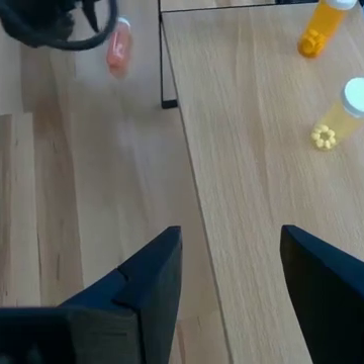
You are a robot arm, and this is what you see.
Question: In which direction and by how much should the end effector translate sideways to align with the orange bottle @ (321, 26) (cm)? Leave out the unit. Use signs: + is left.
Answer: -8.3

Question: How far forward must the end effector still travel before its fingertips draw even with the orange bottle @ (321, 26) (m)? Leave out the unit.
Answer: 0.197

